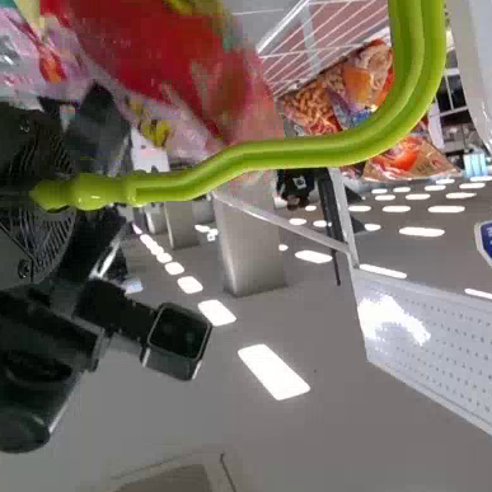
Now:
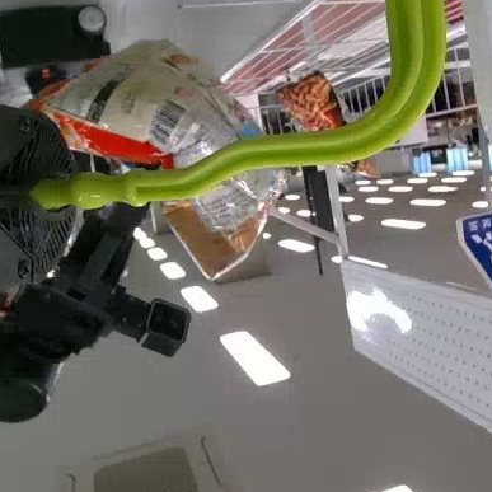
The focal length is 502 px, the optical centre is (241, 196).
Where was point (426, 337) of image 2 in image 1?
[439, 347]
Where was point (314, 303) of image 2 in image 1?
[333, 314]
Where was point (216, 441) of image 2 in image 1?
[236, 458]
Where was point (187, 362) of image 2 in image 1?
[204, 378]
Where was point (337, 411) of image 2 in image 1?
[359, 424]
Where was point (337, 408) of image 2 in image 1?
[359, 422]
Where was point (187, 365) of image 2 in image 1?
[204, 380]
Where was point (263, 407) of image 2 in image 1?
[282, 422]
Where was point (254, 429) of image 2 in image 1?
[275, 444]
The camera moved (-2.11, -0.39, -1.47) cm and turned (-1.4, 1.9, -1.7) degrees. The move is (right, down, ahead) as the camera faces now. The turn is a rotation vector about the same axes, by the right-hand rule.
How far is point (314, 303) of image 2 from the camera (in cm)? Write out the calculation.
In image 1: (333, 314)
Lens distortion: small
With the camera's turn undone = (333, 314) rotated by (1.4, -1.9, 1.7) degrees = (312, 303)
Parallax in x = 312 − 314 = -2 px, too small to triangulate
Depth by eye ≈ 544.8 cm
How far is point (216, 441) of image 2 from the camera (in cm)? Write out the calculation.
In image 1: (236, 458)
Lens distortion: small
With the camera's turn undone = (236, 458) rotated by (1.4, -1.9, 1.7) degrees = (212, 442)
Parallax in x = 212 − 216 = -4 px, too small to triangulate
Depth by eye ≈ 315.2 cm
